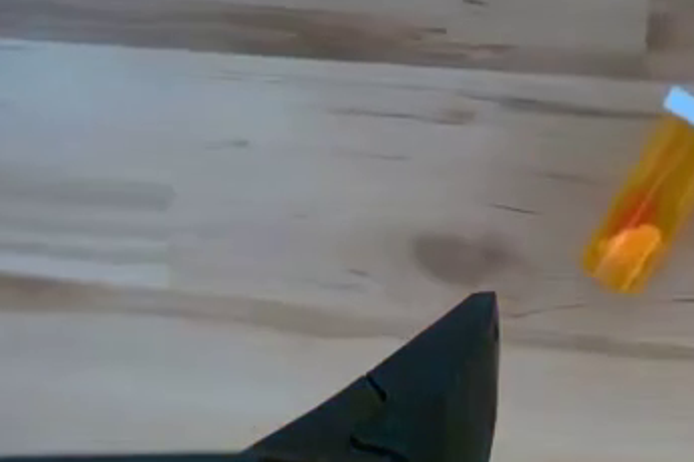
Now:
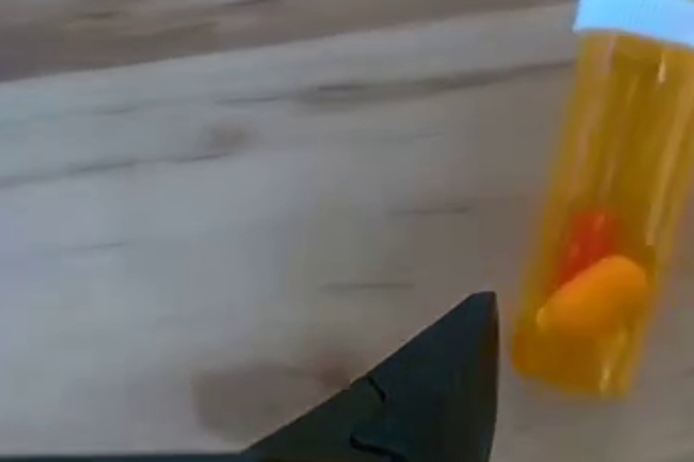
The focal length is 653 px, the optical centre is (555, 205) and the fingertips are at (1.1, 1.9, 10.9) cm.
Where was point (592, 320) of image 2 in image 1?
[627, 256]
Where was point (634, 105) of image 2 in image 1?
[678, 159]
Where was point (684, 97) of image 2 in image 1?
out of view
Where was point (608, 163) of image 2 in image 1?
[657, 180]
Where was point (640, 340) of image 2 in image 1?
[648, 273]
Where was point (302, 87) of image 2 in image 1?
[506, 97]
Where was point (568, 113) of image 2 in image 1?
[646, 143]
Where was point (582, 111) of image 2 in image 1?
[651, 151]
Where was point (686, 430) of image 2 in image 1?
[669, 330]
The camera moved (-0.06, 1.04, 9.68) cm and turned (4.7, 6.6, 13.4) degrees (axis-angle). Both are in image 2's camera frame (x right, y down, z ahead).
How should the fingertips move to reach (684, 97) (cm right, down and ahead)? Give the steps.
In image 1: out of view, so can't triangulate
Estimated depth ≈ 10.8 cm
Right of the camera = (x - centre x) × depth / focal length = (684 - 555) × 10.8 / 653 = 2.1 cm
Down from the camera = (y - centre y) × depth / focal length = (97 - 205) × 10.8 / 653 = -1.8 cm
From the fingertips = (right, down, depth) - fingertips = (2.1, -1.8, 10.8) - (1.1, 1.9, 10.9) = (1.0, -3.7, -0.1) cm
Between the fingers? no
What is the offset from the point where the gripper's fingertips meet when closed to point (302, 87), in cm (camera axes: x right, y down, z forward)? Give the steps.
In image 1: (506, 97)
Lens distortion: small
With the camera's turn undone = (506, 97) rotated by (-4.7, -6.6, -13.4) degrees = (413, 173)
Shift in x = 413 - 302 = 111 px
Pixels from centre = 413 - 555 = -142 px
Depth = (focal length × move right - pixels from centre × move ahead) / shift = (653 × (-0.06) - (-142) × 9.68) / 111 = (-39.18 - (-1374.56)) / 111 = 1335.38 / 111 = 12.0 cm
Right of the camera = (x - centre x) × depth / focal length = (302 - 555) × 12.0 / 653 = -4.6 cm
Down from the camera = (y - centre y) × depth / focal length = (87 - 205) × 12.0 / 653 = -2.2 cm
From the fingertips = (right, down, depth) - fingertips = (-4.6, -2.2, 12.0) - (1.1, 1.9, 10.9) = (-5.7, -4.1, 1.1) cm
Between the fingers? no
